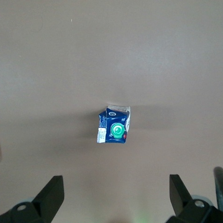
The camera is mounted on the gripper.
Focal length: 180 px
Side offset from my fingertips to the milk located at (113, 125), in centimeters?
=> 2.0 cm to the left
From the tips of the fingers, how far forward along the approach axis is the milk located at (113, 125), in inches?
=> 10.3 in
